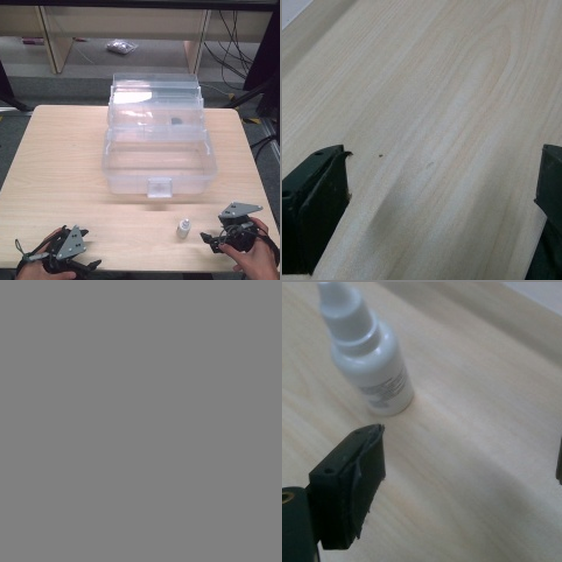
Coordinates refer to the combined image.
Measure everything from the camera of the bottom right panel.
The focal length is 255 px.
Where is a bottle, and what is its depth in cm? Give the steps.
Pixel: (370, 352)
Edges: (336, 365), (387, 325)
Size in the image = √((387 − 336)² + (365 − 325)²) = 65 px
Actual size ≈ 2.8 cm
Distance = focal length × actual size / size in the image = 255 × 2.8 / 65 = 11.0 cm
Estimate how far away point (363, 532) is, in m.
0.131
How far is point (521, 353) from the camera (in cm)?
16.5
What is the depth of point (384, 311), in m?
0.183
